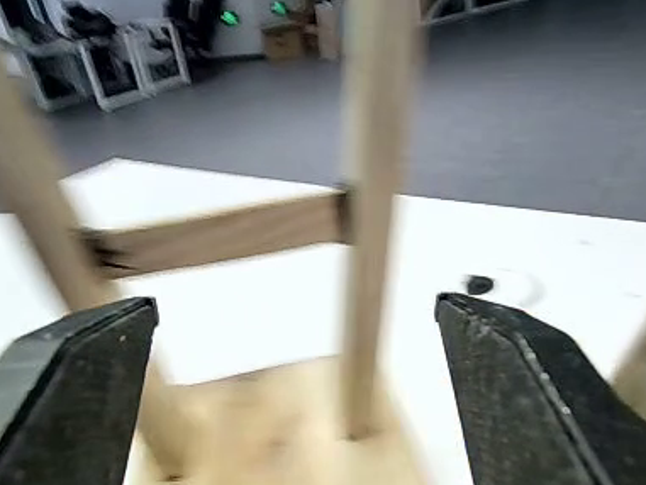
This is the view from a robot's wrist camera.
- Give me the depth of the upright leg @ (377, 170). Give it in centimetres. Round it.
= 18
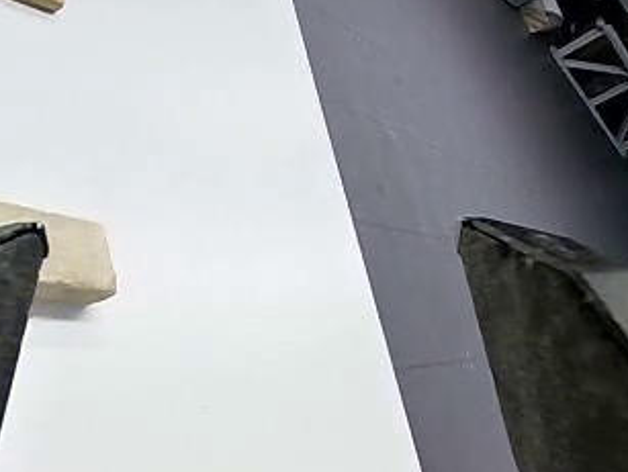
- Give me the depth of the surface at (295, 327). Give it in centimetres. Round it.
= 40
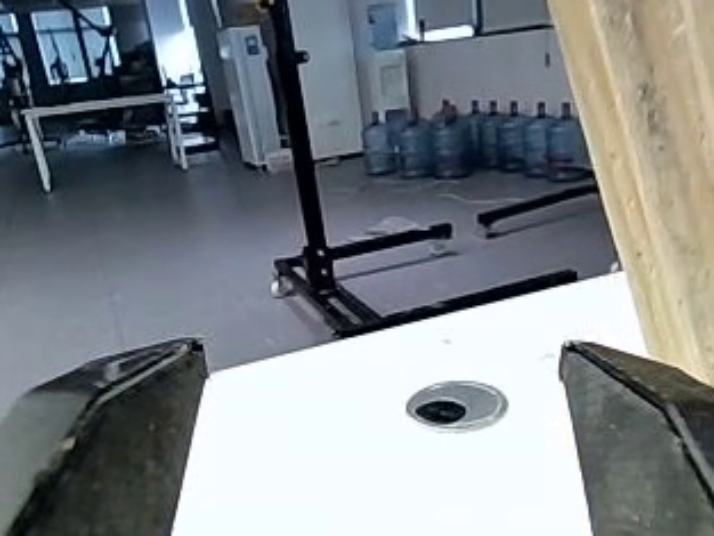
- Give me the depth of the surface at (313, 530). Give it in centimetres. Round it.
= 31
